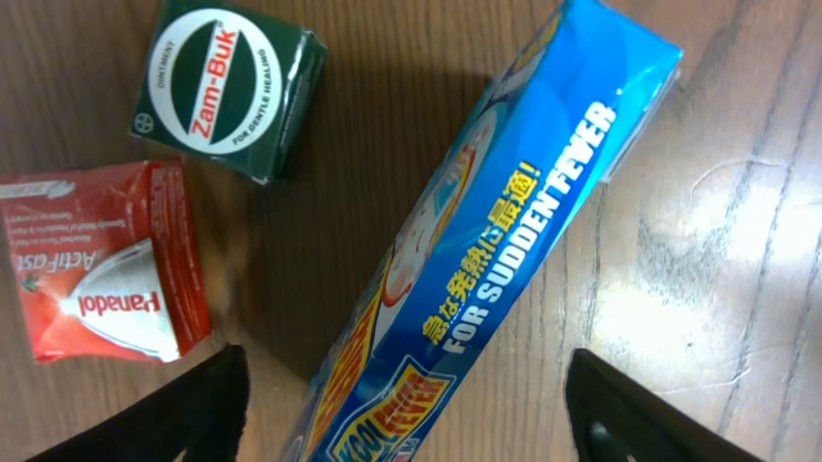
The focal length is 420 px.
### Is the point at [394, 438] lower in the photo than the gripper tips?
yes

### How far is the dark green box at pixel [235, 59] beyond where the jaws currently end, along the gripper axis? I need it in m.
0.102 m

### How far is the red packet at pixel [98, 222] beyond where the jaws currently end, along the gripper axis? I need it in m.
0.079 m

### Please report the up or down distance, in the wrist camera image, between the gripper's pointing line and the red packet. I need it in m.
up: 0.005 m

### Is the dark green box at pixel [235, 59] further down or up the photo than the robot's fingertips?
up

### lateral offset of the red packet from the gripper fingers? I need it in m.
left: 0.125 m

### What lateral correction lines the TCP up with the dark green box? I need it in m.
left: 0.067 m

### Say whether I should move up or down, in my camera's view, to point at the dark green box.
up

